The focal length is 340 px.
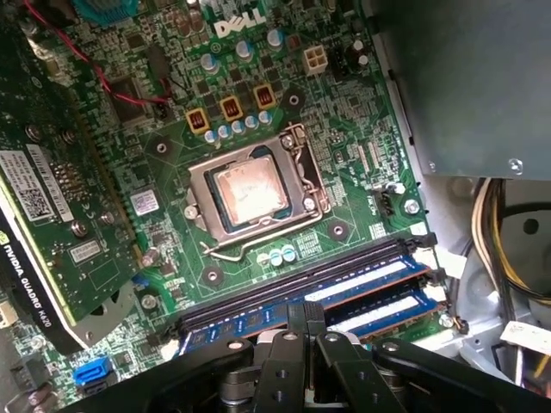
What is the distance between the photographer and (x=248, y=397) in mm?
105

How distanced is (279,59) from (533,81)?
0.375 ft

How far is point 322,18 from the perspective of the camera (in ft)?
0.579

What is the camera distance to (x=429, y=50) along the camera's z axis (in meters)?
0.150

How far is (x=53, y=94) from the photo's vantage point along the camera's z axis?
15.8 cm

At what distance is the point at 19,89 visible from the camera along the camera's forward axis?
0.443ft

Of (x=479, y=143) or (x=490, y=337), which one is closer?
(x=479, y=143)

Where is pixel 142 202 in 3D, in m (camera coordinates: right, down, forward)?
(-0.073, -0.004, 0.185)

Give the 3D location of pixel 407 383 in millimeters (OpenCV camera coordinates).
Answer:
(39, 52, 101)

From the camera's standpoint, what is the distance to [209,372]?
3.81 inches

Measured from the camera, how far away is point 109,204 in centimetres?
16.8

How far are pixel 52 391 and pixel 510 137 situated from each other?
0.853 ft

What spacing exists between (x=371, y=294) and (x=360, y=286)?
0.42 inches

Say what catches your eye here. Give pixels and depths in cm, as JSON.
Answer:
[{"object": "green motherboard", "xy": [344, 113], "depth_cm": 18.3}]

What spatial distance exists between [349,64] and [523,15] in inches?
3.51

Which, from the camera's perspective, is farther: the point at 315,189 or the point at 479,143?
the point at 315,189

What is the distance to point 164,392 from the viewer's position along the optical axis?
8.4cm

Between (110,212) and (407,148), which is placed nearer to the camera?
(110,212)
